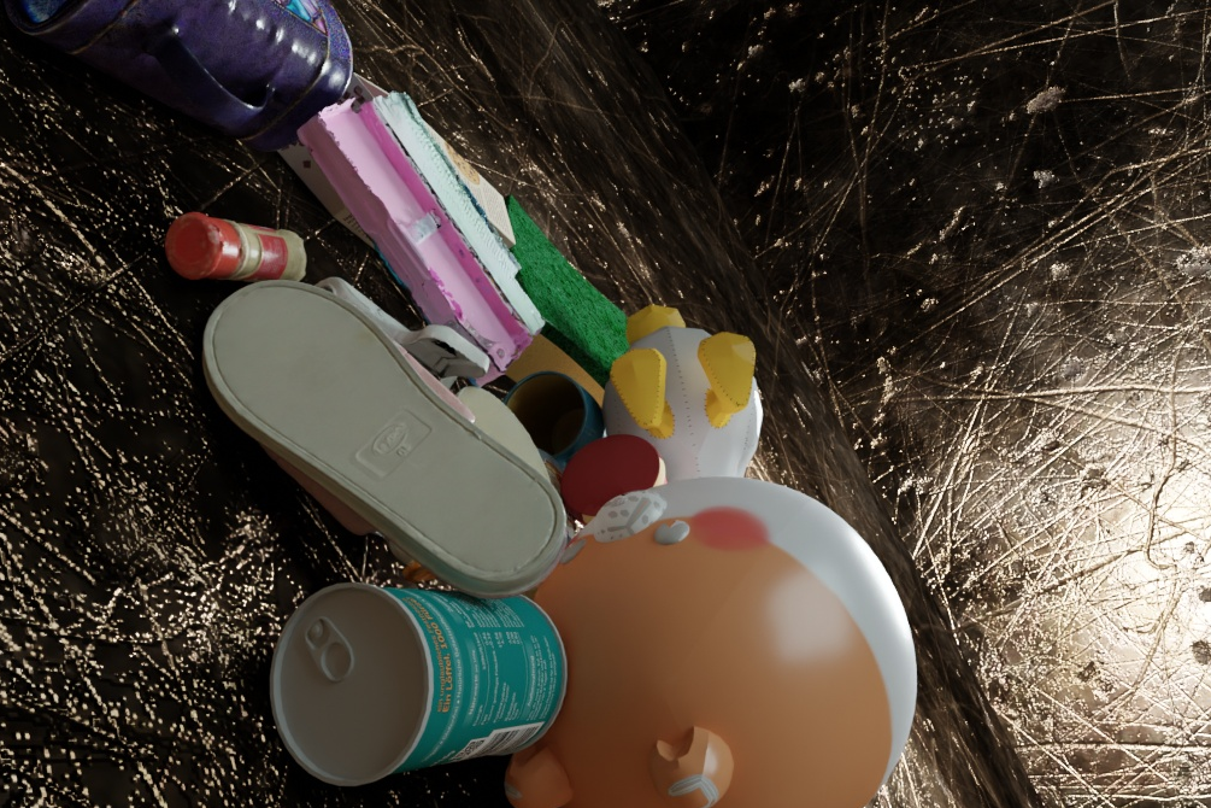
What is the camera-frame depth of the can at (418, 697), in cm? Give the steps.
Opposite edges: (270, 684), (565, 684)
True size parallel to the image plane ≈ 16.4 cm
Size in the image = 565 − 270 = 295 px
Focal length ≈ 1110 px
Distance from the camera = focal length × true size / size in the image = 1110 × 16.4 / 295 = 61.7 cm
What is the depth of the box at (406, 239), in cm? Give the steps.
Opposite edges: (337, 103), (513, 361)
True size parallel to the image plane ≈ 24.6 cm
Size in the image = √((513 − 337)² + (361 − 103)²) = 312 px
Distance from the camera = focal length × true size / size in the image = 1110 × 24.6 / 312 = 87.5 cm
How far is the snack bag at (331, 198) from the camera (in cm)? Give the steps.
Opposite edges: (347, 90), (515, 242)
True size parallel to the image plane ≈ 19.8 cm
Size in the image = √((515 − 347)² + (242 − 90)²) = 227 px
Distance from the camera = focal length × true size / size in the image = 1110 × 19.8 / 227 = 96.8 cm
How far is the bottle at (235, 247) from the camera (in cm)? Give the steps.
Opposite edges: (164, 245), (304, 249)
True size parallel to the image plane ≈ 9.4 cm
Size in the image = √((304 − 164)² + (249 − 245)²) = 140 px
Distance from the camera = focal length × true size / size in the image = 1110 × 9.4 / 140 = 74.5 cm
